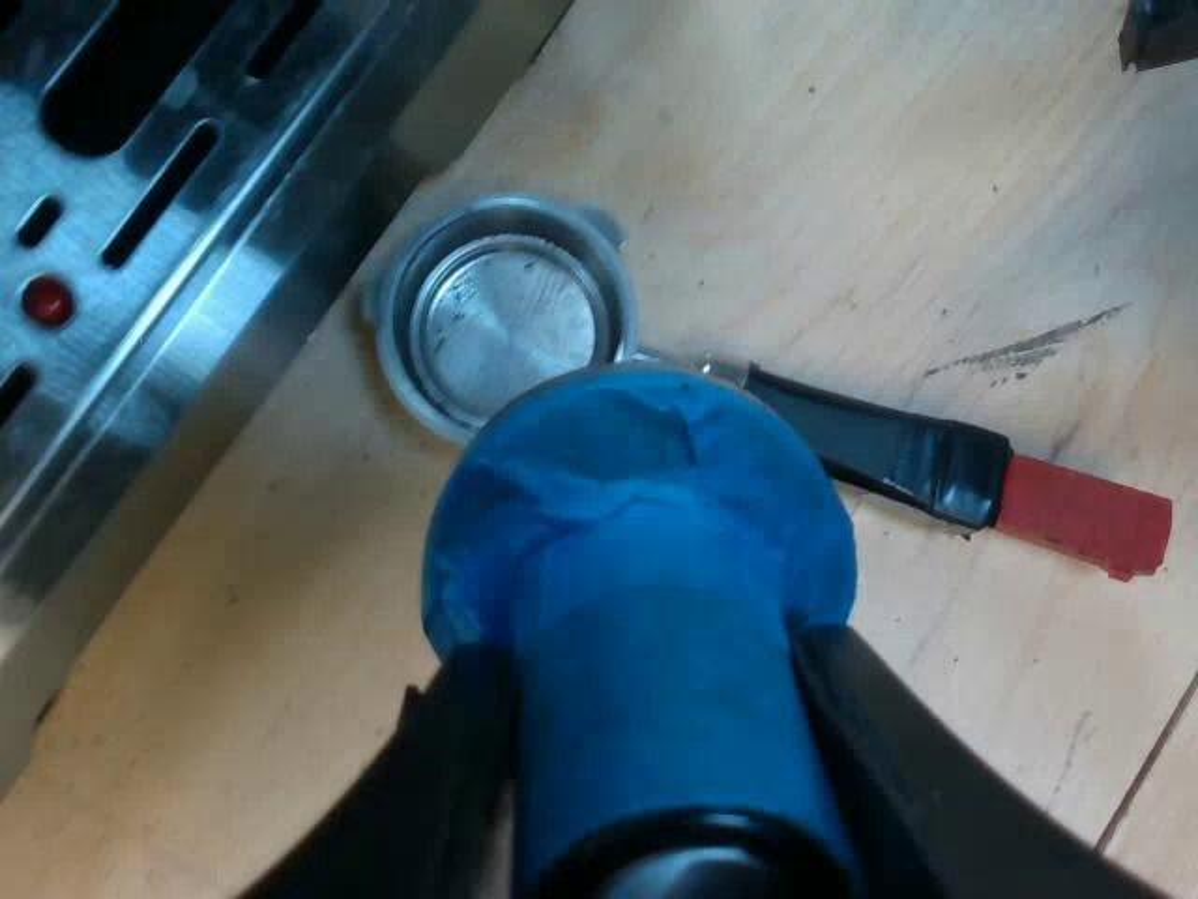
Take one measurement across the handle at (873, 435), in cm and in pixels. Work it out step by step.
Actual size ≈ 2.1 cm
Edge pixels: (860, 486), (881, 406)
Size in the image = √((881 − 860)² + (486 − 406)²) = 83 px
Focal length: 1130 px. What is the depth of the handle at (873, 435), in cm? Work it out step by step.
Distance = focal length × actual size / size in the image = 1130 × 2.1 / 83 = 28.6 cm
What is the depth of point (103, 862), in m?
0.27
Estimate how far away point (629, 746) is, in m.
0.09
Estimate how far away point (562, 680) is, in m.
0.10
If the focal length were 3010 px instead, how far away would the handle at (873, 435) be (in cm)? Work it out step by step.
Distance = focal length × actual size / size in the image = 3010 × 2.1 / 83 = 76.2 cm
